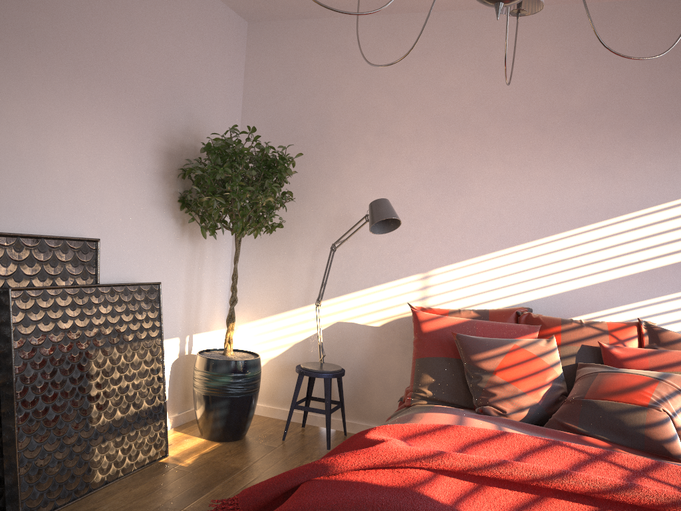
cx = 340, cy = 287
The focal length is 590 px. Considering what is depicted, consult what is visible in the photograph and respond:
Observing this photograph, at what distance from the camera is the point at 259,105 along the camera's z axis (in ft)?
14.3

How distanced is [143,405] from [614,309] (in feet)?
9.31

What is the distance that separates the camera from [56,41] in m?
2.78

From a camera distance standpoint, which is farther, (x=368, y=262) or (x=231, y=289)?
(x=368, y=262)

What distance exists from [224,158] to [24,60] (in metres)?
1.13

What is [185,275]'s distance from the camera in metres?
3.95

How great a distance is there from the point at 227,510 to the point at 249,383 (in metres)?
1.55

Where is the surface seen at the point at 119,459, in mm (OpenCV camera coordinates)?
(-1157, 897, 3080)

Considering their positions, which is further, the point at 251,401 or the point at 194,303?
the point at 194,303

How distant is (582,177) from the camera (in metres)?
3.64

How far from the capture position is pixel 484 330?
3.36 meters

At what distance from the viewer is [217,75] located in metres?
4.07

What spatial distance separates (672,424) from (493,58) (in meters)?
2.45

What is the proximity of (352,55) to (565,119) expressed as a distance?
1504 millimetres

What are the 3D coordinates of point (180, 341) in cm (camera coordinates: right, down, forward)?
(-108, 36, 397)

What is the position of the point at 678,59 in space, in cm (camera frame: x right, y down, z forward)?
(198, -134, 345)

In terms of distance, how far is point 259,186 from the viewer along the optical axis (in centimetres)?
376

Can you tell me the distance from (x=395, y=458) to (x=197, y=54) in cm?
300

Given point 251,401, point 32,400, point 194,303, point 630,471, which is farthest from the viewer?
point 194,303

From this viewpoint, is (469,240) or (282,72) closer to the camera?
(469,240)

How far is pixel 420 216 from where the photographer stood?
3985mm

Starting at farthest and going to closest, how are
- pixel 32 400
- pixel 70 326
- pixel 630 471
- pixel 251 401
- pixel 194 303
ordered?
pixel 194 303 → pixel 251 401 → pixel 70 326 → pixel 32 400 → pixel 630 471

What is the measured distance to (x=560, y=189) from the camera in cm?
368
